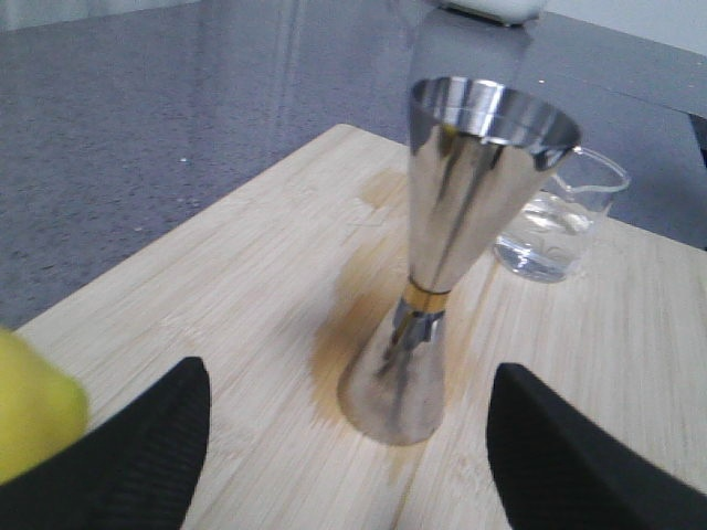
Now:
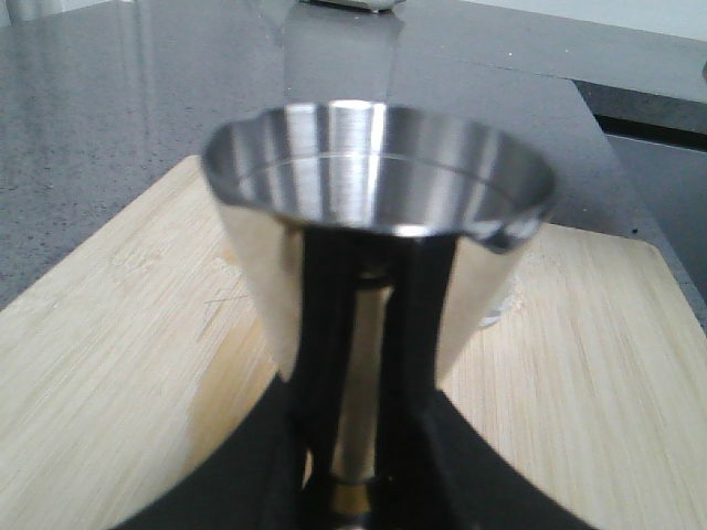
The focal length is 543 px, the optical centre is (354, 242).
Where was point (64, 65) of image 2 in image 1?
[242, 40]
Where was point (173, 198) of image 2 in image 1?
[326, 152]
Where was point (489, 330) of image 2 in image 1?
[555, 285]
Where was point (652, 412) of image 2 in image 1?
[671, 362]
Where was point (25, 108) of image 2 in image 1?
[215, 70]
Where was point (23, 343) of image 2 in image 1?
[232, 223]
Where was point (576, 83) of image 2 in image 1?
[691, 117]
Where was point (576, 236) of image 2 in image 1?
[648, 238]
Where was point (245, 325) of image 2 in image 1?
[373, 243]
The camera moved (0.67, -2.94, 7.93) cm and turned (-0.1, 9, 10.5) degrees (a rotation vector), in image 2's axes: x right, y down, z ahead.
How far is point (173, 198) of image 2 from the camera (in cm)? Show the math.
In image 1: (326, 152)
Lens distortion: small
With the camera's turn undone = (326, 152) rotated by (0.1, -9, -10.5) degrees = (223, 164)
Disparity in x = 223 - 173 = 50 px
Pixels from centre = 223 - 354 = -131 px
Depth = (focal length * move right - pixels from centre * move ahead) / disparity = (543 * 0.67 - (-131) * 7.93) / 50 = (363.81 - (-1038.83)) / 50 = 1402.64 / 50 = 28.1 cm
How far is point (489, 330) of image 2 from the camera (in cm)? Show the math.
In image 1: (555, 285)
Lens distortion: small
With the camera's turn undone = (555, 285) rotated by (0.1, -9, -10.5) degrees = (467, 254)
Disparity in y = 254 - 330 = -76 px
Pixels from centre = 254 - 242 = 12 px
Depth = (focal length * move down - pixels from centre * move ahead) / disparity = (543 * (-2.94) - 12 * 7.93) / (-76) = (-1596.42 - 95.16) / (-76) = -1691.58 / (-76) = 22.3 cm
